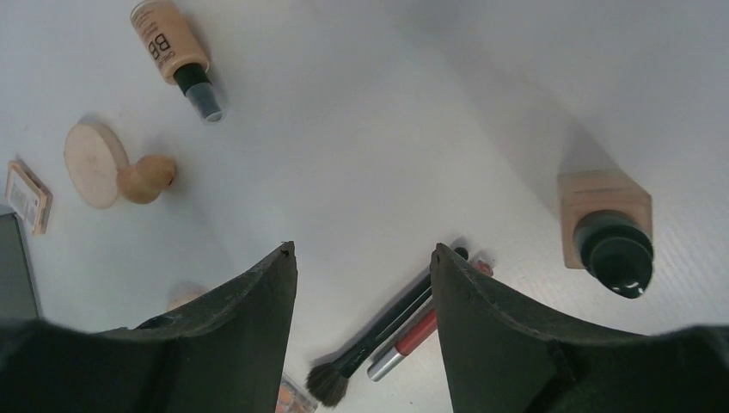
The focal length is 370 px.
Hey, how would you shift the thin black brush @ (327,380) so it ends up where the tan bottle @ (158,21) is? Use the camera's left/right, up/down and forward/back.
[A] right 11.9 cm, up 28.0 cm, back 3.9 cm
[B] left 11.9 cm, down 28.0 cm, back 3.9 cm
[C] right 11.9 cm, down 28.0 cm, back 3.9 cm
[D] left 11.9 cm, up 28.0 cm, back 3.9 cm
[D]

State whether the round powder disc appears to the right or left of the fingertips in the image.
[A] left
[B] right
[A]

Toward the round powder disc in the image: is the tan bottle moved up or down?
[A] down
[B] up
[A]

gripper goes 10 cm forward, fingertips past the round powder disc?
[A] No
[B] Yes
[A]

